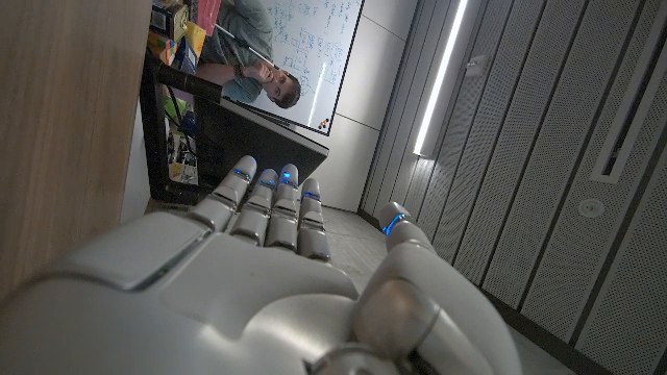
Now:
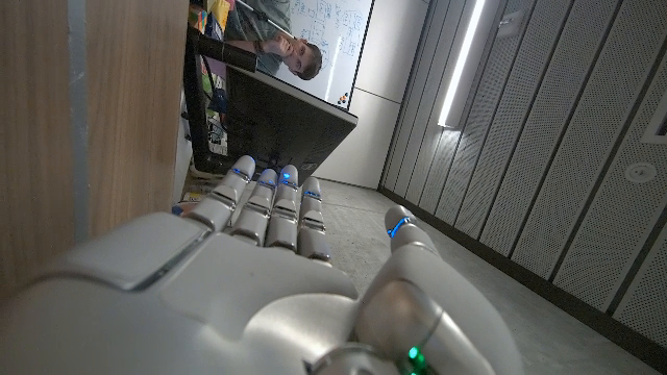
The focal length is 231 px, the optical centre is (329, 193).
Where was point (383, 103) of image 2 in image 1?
[362, 129]
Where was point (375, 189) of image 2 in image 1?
[355, 211]
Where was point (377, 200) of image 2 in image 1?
[355, 224]
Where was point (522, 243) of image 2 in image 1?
[492, 271]
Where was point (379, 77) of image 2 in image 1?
[360, 105]
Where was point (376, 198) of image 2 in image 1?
[355, 221]
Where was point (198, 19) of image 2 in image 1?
[166, 47]
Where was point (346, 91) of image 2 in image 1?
[327, 116]
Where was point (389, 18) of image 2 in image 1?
[369, 51]
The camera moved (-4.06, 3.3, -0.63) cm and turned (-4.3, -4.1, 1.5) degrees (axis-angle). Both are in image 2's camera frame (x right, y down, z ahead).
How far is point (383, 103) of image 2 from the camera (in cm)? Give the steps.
In image 1: (362, 129)
Lens distortion: small, but non-square pixels can throw off triangulation
Estimated depth ≈ 234.1 cm
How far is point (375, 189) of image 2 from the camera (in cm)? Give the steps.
In image 1: (355, 211)
Lens distortion: small
Corrected for the turn = (355, 211) rotated by (4.3, 4.1, -1.5) degrees = (372, 193)
Parallax in y = 193 - 189 = 4 px, too small to triangulate
Estimated depth ≈ 263.5 cm
